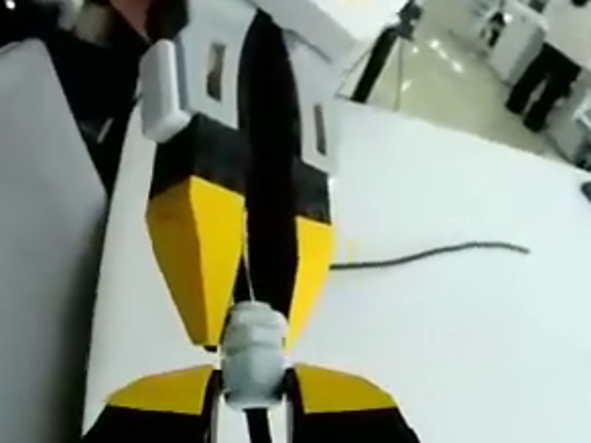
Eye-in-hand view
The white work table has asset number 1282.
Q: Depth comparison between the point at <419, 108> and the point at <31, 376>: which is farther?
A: point at <419, 108>
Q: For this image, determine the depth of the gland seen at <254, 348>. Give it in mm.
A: 118
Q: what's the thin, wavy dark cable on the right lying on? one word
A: Table
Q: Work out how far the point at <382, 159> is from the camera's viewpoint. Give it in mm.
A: 572
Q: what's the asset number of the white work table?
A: The white work table's asset number is 1282.
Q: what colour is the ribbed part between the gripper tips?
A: Pale grey
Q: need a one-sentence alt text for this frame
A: Black and yellow gripper fingers meet around a small ribbed fitting above a white work surface.
